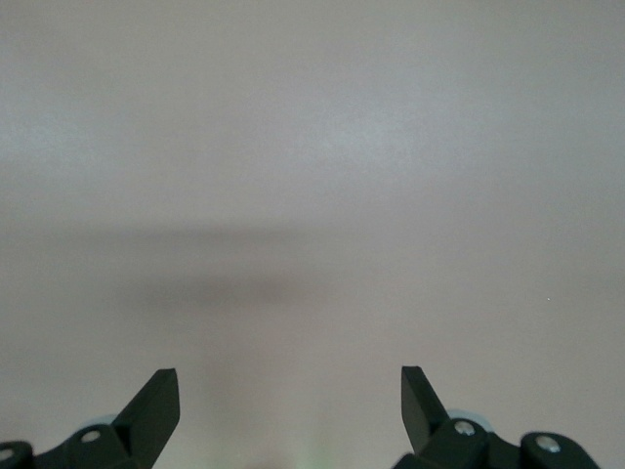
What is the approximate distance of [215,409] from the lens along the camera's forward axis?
646mm

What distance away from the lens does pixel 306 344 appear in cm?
62.8

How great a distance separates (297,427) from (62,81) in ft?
2.196

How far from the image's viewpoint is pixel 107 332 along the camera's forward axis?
62.4 cm

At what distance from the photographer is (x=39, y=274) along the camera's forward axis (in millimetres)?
609

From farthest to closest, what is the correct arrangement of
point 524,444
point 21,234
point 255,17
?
point 21,234, point 255,17, point 524,444

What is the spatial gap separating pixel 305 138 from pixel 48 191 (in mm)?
412

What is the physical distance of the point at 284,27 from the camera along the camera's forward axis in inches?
21.67

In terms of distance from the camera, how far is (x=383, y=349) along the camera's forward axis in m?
0.629

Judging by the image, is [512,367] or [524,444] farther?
[512,367]

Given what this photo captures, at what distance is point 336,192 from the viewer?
58.9 centimetres

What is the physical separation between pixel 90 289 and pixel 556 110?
0.785m

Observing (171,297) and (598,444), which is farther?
(598,444)

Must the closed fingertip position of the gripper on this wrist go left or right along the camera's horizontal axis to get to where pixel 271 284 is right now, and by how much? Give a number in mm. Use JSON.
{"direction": "left", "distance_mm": 59}

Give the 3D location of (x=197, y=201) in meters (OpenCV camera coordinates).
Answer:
(-0.183, -0.054, 0.591)

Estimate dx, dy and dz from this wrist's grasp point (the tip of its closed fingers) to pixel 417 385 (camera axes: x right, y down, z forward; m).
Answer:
(0.046, -0.008, -0.034)

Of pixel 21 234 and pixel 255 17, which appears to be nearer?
pixel 255 17

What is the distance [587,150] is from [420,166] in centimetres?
25.9

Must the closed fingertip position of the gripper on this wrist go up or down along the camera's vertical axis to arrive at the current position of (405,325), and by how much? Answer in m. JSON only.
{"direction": "down", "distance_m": 0.088}

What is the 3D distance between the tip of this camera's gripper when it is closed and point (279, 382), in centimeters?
51.3

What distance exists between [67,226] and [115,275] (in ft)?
0.350

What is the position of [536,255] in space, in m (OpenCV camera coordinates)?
(0.357, 0.031, 0.604)

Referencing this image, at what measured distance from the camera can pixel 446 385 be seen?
639mm

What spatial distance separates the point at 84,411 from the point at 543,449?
0.756 m

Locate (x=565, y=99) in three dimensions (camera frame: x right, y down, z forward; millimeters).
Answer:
(379, -207, 566)

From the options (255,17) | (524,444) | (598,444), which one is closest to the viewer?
(524,444)

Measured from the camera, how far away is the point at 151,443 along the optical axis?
0.411 ft
